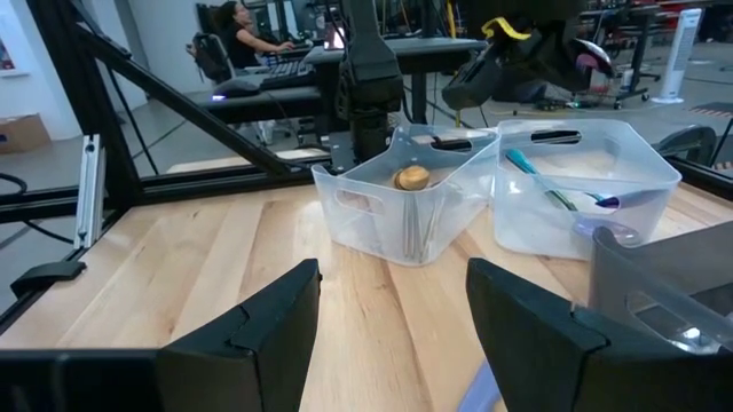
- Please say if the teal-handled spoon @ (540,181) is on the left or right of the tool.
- Right
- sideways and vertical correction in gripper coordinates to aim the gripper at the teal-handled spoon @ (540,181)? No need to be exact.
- 13 cm to the right, 3 cm down
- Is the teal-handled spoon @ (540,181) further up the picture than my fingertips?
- Yes
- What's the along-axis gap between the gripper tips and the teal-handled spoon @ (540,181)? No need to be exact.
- 20 cm
